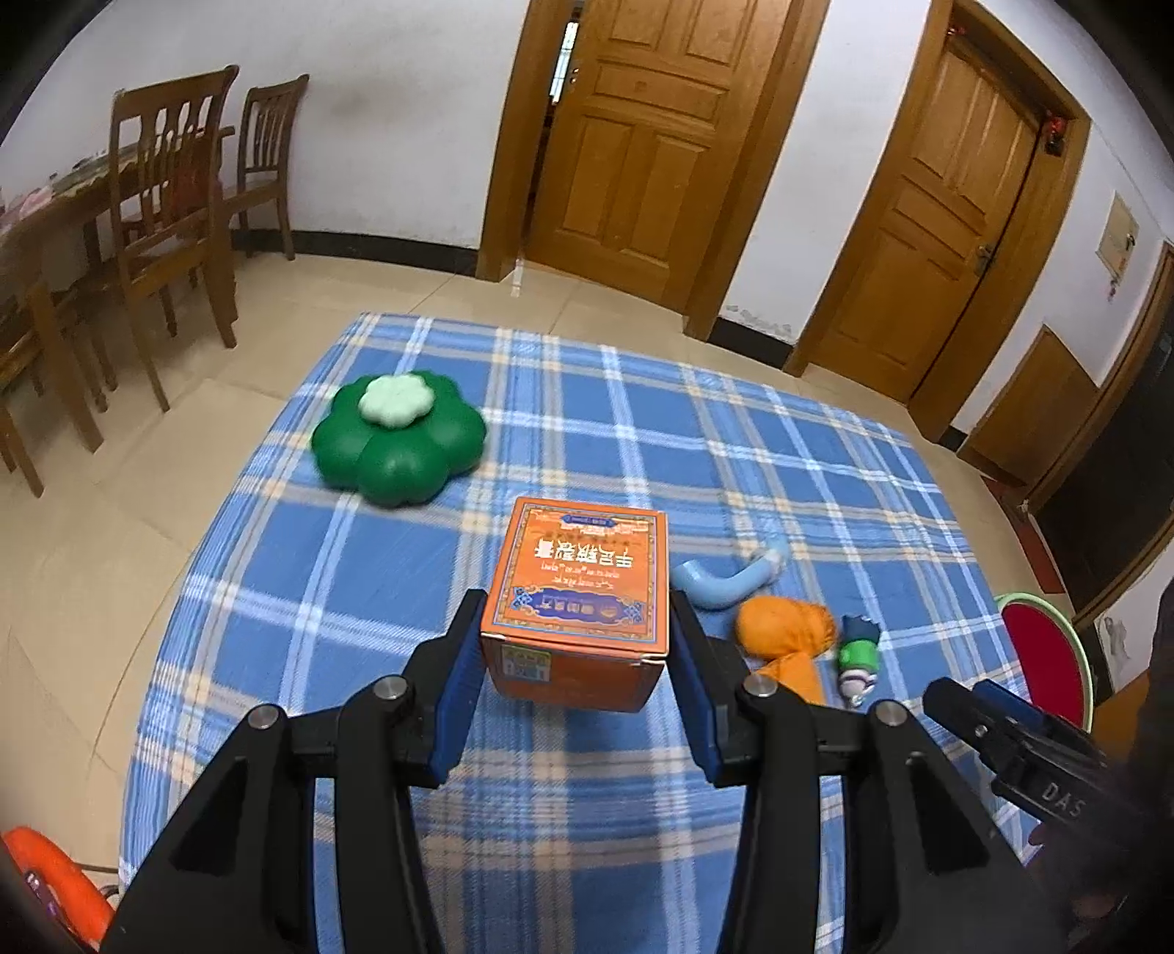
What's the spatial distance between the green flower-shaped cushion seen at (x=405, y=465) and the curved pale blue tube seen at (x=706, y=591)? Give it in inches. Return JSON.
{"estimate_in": 6.0}
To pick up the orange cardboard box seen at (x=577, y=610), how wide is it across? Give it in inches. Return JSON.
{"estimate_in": 1.7}
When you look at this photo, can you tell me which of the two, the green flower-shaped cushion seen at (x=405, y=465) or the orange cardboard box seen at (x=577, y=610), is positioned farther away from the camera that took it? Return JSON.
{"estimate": "green flower-shaped cushion"}
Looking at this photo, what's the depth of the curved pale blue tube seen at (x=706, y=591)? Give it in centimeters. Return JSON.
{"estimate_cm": 20.1}
